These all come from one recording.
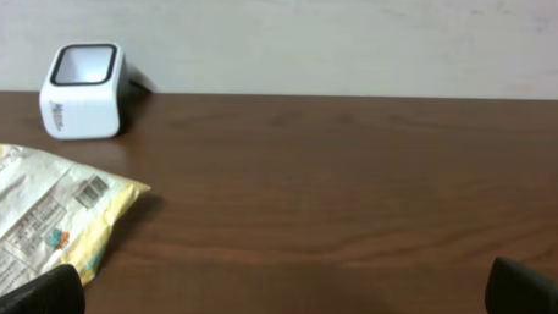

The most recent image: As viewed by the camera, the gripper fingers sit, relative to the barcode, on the right.
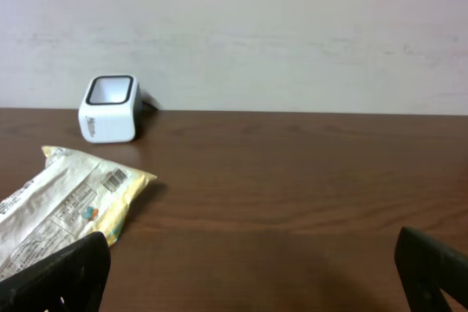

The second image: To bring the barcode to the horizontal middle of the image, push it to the right.
